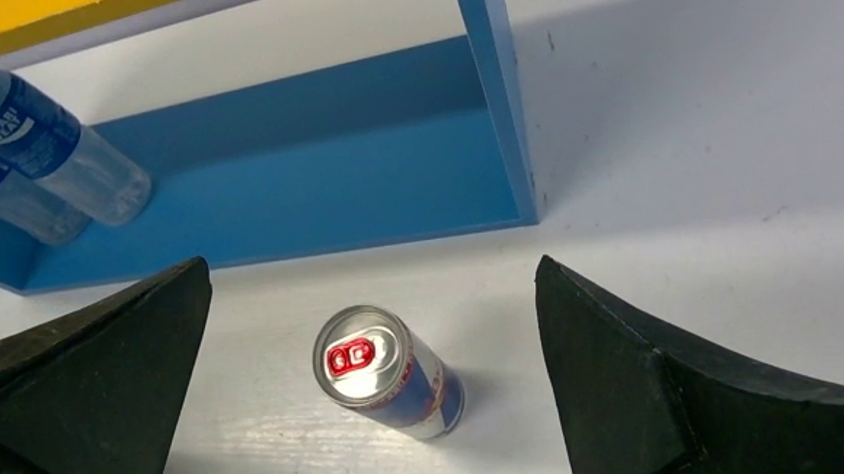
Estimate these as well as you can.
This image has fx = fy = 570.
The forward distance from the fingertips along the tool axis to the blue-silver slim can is 3.4 centimetres.
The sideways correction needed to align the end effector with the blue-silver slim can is 0.4 centimetres right.
